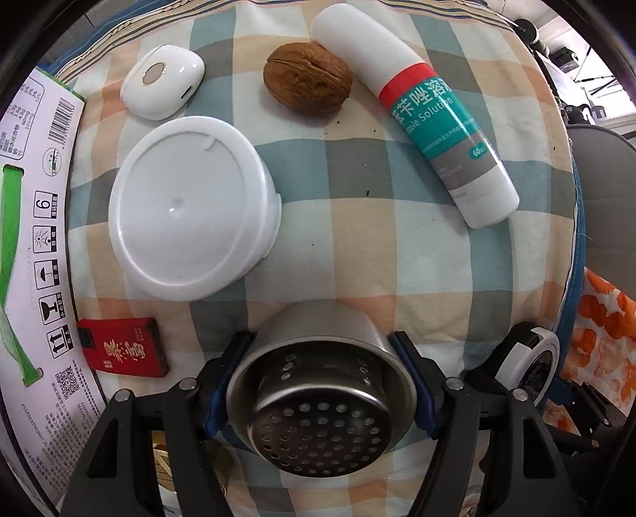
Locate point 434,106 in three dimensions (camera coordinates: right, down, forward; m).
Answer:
(0.053, -0.075, 0.084)

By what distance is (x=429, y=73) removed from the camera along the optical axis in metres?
0.079

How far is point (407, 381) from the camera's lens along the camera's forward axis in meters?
0.077

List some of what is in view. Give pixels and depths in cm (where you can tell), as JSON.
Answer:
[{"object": "white-and-teal bottle", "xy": [429, 111], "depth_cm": 8.7}, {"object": "gold lid", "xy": [215, 465]}, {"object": "steel strainer cup", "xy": [322, 398], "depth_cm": 6.5}, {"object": "walnut", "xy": [308, 86], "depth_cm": 8.6}, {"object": "red box", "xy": [123, 352], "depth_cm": 11.2}, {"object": "white tub", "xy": [191, 207]}]

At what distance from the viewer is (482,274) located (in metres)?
0.120

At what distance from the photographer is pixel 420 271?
4.70 inches

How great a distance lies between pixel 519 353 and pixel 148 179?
211 mm

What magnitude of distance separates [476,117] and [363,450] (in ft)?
0.595

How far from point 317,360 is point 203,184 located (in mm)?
72

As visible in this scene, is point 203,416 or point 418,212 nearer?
point 203,416

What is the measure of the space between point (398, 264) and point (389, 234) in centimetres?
1.5

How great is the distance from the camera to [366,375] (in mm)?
76

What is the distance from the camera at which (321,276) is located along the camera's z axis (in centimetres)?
11.9

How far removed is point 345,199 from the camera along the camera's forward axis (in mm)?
115

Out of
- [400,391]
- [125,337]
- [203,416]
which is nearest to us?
[203,416]

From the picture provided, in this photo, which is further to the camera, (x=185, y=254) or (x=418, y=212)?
(x=418, y=212)

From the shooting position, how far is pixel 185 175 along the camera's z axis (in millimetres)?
75

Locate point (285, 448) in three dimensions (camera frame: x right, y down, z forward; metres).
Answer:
(-0.012, 0.062, 0.068)
